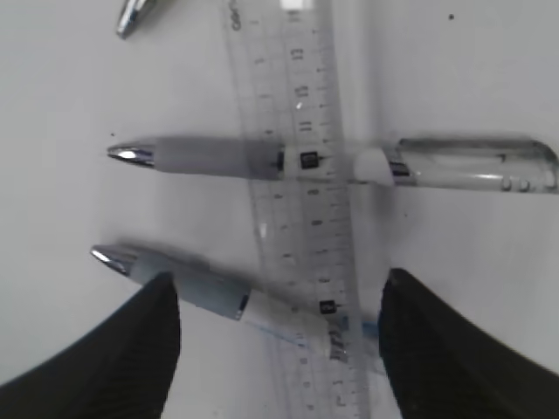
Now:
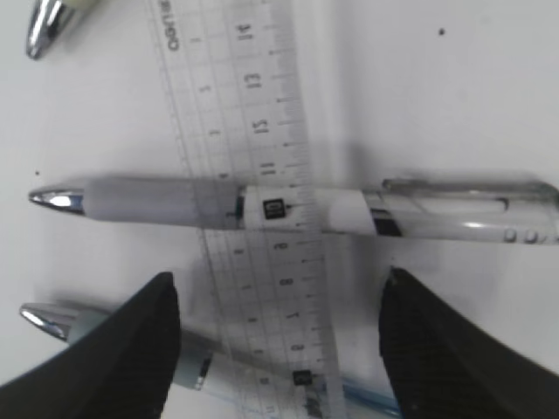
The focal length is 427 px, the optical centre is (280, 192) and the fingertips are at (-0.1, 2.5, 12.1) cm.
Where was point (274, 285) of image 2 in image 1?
[307, 225]
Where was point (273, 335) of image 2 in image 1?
[304, 269]
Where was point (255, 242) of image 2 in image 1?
[292, 188]
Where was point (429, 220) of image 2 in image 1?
[438, 172]
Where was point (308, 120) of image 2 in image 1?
[340, 85]
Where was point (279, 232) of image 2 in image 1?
[312, 180]
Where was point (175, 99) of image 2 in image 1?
[234, 70]
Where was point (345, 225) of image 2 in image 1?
[367, 176]
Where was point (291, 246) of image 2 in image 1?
[322, 192]
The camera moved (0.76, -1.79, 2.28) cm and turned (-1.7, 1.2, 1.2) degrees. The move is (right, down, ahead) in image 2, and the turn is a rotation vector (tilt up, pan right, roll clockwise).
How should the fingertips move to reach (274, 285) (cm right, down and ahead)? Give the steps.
Match in image 1: (307, 225)
Lens distortion: small
Without the rotation = (307, 225) rotated by (1.7, -1.2, -1.2) degrees = (299, 212)
Parallax in y = 212 - 285 = -73 px
Pixels from centre = 212 - 192 = 20 px
Depth = (focal length * move down - pixels from centre * move ahead) / parallax = (427 * (-1.79) - 20 * 2.28) / (-73) = (-764.33 - 45.6) / (-73) = -809.93 / (-73) = 11.1 cm
Right of the camera = (x - centre x) * depth / focal length = (274 - 280) * 11.1 / 427 = -0.2 cm
Down from the camera = (y - centre y) * depth / focal length = (285 - 192) * 11.1 / 427 = 2.4 cm
From the fingertips = (right, down, depth) - fingertips = (-0.2, 2.4, 11.1) - (-0.1, 2.5, 12.1) = (-0.1, -0.1, -1.0) cm
Would closing now pinch that exact spot? yes
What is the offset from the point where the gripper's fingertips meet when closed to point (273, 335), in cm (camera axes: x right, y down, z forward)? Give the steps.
Match in image 1: (304, 269)
Lens distortion: small
Without the rotation = (304, 269) rotated by (1.7, -1.2, -1.2) degrees = (296, 255)
Parallax in y = 255 - 335 = -80 px
Pixels from centre = 255 - 192 = 63 px
Depth = (focal length * move down - pixels from centre * move ahead) / parallax = (427 * (-1.79) - 63 * 2.28) / (-80) = (-764.33 - 143.64) / (-80) = -907.97 / (-80) = 11.3 cm
Right of the camera = (x - centre x) * depth / focal length = (273 - 280) * 11.3 / 427 = -0.2 cm
Down from the camera = (y - centre y) * depth / focal length = (335 - 192) * 11.3 / 427 = 3.8 cm
From the fingertips = (right, down, depth) - fingertips = (-0.2, 3.8, 11.3) - (-0.1, 2.5, 12.1) = (-0.1, 1.3, -0.8) cm
Would closing now pinch that exact spot? yes
